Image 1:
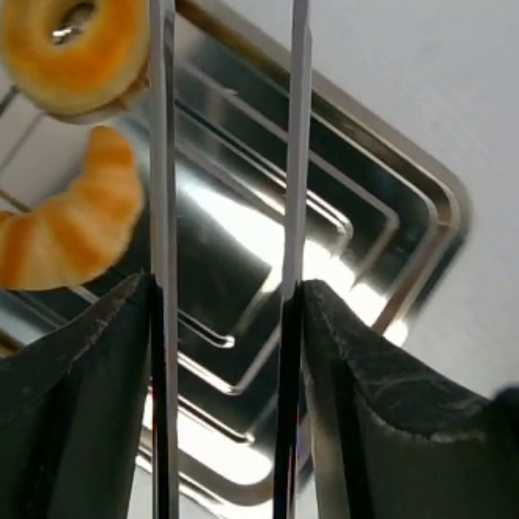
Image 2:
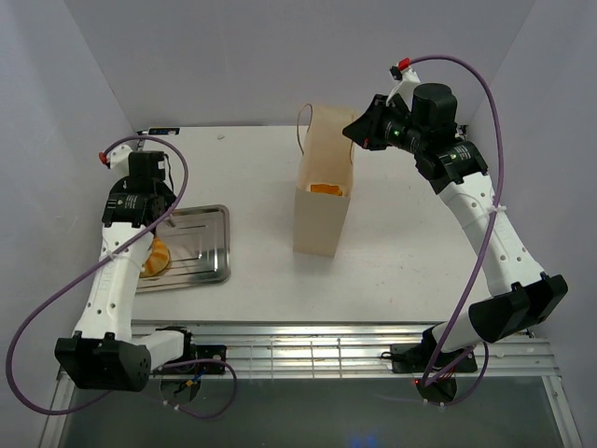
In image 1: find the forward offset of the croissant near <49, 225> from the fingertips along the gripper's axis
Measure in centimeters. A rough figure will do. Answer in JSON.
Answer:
{"estimate_cm": 13}
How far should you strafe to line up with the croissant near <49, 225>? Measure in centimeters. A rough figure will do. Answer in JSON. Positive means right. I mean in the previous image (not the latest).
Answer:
{"right_cm": -10}
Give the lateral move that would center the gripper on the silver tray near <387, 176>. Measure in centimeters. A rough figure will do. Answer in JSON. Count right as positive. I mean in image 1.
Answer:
{"right_cm": 9}
